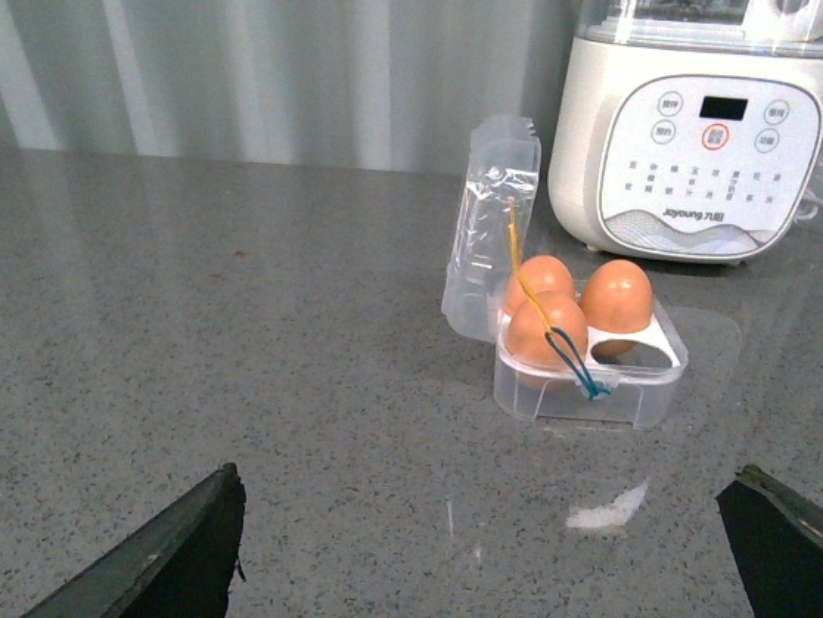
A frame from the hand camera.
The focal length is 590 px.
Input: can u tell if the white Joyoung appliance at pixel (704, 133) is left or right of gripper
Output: right
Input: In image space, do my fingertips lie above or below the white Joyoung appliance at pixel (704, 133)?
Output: below
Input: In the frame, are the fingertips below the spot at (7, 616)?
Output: no
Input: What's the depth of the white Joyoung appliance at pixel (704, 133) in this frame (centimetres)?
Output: 42.2cm
